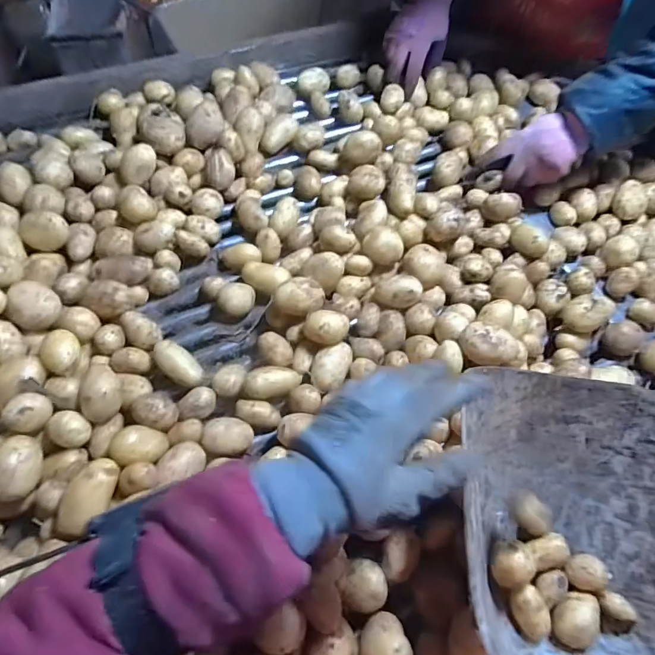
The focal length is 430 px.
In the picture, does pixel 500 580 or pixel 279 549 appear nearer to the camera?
pixel 279 549

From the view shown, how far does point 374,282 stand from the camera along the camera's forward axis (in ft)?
1.870

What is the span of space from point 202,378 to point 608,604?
43.7 centimetres

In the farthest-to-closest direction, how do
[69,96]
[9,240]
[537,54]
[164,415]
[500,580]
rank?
[537,54] → [69,96] → [9,240] → [164,415] → [500,580]

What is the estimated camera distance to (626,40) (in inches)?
24.98

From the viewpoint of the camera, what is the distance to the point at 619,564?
1.205ft

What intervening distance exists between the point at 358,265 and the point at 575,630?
16.45 inches

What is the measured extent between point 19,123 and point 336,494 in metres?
0.759

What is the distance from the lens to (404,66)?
721mm

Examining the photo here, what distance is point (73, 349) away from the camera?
1.481 feet

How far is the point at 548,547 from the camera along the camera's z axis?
0.359 m

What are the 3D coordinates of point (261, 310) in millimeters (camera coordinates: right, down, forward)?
(-86, -22, 560)

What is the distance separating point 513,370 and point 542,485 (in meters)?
0.111

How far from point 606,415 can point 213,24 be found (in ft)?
3.426

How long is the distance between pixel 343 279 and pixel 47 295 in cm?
34.5

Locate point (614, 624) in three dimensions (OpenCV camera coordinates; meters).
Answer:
(0.229, 0.237, 0.342)

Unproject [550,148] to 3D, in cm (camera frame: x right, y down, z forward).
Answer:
(31.2, -25.0, 60.0)

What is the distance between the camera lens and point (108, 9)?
1161mm

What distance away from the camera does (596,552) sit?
14.79 inches

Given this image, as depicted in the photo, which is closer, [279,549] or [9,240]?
[279,549]

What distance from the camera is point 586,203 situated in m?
0.651

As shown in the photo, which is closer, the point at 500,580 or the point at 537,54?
the point at 500,580

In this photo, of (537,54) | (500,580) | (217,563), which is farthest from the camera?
(537,54)
